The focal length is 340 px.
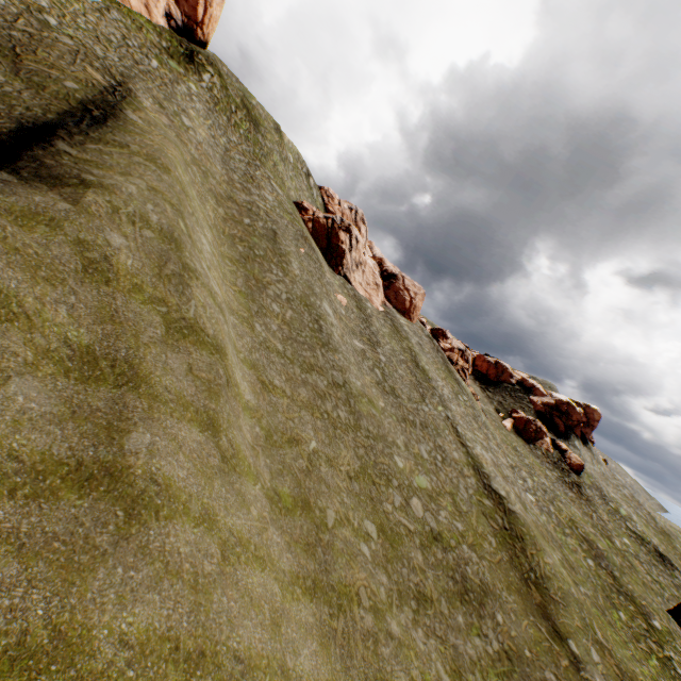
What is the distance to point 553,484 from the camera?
159 ft

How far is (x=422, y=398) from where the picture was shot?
36.1m

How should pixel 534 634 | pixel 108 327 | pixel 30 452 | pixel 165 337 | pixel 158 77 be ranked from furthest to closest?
pixel 158 77, pixel 534 634, pixel 165 337, pixel 108 327, pixel 30 452

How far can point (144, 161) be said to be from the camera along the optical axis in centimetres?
1788

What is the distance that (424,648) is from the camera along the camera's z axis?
658 inches

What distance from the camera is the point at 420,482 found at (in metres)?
26.0

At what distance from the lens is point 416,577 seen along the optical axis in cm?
1955

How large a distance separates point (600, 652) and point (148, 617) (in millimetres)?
33903

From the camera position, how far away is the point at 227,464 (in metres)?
12.7

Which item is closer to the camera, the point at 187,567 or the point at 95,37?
the point at 187,567

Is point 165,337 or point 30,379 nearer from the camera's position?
point 30,379

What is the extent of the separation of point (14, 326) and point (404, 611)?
2034 centimetres

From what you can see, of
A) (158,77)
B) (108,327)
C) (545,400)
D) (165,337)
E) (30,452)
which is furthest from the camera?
(545,400)

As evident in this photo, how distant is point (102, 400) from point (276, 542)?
852 centimetres

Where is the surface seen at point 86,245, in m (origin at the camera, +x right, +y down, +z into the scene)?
(-8.59, -3.22, 11.52)

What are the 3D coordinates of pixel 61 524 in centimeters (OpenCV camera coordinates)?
(-611, 402, 745)

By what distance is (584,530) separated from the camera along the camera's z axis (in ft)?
139

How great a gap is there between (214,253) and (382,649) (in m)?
22.6

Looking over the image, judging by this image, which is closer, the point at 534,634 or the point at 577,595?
the point at 534,634

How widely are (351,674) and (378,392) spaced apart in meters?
19.9

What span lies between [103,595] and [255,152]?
1871 inches

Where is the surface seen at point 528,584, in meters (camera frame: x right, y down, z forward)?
(14.18, 18.43, 25.70)

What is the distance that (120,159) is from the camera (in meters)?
16.9
